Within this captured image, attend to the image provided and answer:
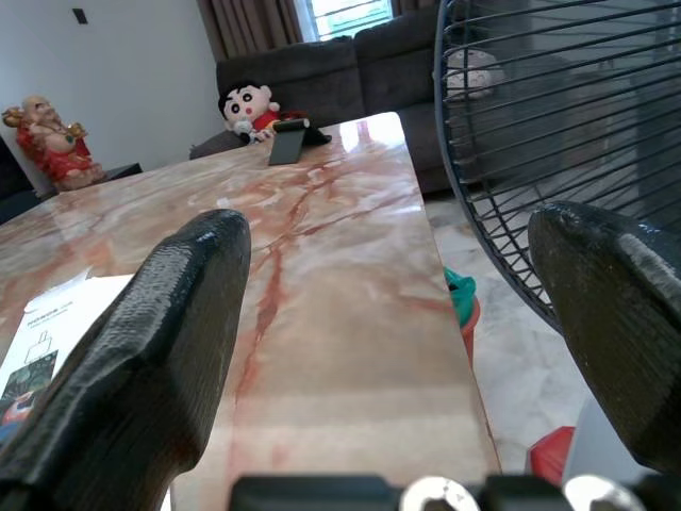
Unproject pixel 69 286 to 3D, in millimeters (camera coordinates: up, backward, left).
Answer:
(-37, -473, 297)

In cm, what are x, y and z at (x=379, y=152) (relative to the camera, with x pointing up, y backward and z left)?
(15.2, -65.5, -6.0)

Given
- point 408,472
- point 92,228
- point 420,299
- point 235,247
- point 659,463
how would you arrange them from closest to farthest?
point 659,463, point 235,247, point 408,472, point 420,299, point 92,228

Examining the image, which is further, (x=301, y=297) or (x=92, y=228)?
(x=92, y=228)

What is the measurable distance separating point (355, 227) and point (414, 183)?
0.114 metres

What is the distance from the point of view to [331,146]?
783mm

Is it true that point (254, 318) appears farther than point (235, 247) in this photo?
Yes

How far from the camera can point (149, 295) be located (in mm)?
63

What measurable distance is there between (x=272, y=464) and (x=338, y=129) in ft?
2.503

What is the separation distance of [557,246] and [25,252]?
779 millimetres

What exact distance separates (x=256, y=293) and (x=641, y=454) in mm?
322

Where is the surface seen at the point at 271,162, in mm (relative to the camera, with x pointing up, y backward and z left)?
(157, -748, 118)

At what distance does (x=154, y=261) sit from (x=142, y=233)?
57.2 cm

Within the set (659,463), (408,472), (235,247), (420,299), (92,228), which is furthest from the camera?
(92,228)

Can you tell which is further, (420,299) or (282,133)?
(282,133)

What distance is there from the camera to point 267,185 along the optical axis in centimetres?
64.3

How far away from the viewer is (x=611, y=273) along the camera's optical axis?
69mm

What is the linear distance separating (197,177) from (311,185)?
1.062 feet

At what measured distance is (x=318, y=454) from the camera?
0.216 metres

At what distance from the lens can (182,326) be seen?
6.1 centimetres

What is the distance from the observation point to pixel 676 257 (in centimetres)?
6.4

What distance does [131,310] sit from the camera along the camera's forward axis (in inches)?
2.39

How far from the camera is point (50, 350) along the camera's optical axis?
342 mm
